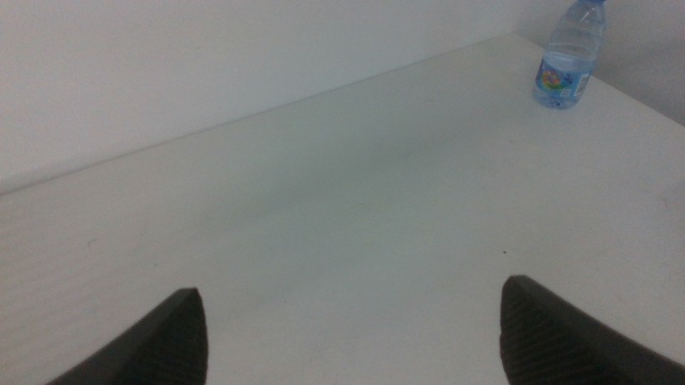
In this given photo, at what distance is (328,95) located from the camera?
2.456 feet

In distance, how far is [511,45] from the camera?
0.873 meters

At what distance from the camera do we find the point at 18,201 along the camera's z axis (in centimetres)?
56.2

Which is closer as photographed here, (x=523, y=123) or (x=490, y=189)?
(x=490, y=189)

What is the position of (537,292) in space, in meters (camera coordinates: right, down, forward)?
(0.042, 0.022, 0.105)

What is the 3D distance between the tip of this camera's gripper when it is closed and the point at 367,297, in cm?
35.9

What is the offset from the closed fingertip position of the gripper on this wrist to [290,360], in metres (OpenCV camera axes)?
(-0.049, 0.115, 0.303)

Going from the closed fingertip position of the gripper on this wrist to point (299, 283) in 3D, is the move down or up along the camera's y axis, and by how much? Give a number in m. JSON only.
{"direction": "down", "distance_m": 0.060}

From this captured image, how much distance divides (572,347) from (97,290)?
48.5 centimetres

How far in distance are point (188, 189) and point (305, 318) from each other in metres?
0.235

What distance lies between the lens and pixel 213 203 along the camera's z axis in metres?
0.572

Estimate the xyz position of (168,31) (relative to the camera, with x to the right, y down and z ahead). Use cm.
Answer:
(-19.0, -17.7, 53.3)

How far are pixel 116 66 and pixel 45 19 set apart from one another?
0.081m

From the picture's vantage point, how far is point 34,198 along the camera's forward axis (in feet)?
1.861

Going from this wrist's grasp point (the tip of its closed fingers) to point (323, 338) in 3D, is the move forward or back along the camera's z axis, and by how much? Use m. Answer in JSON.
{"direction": "forward", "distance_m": 0.319}

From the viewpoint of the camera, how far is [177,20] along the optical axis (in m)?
0.530

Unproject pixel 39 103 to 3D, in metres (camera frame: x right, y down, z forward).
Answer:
(-0.318, -0.094, 0.512)

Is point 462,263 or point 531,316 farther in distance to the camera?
point 462,263

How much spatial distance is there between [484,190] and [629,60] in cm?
45.0

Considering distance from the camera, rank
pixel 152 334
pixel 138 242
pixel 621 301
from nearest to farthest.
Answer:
pixel 152 334
pixel 621 301
pixel 138 242

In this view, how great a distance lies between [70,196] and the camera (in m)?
0.572

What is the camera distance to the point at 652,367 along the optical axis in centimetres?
7.6

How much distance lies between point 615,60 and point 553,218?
457 mm

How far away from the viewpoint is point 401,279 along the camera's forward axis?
1.598 ft

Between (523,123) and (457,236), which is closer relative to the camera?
(457,236)

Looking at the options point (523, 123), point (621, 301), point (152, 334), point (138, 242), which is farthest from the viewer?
point (523, 123)

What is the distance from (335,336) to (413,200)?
0.667 feet
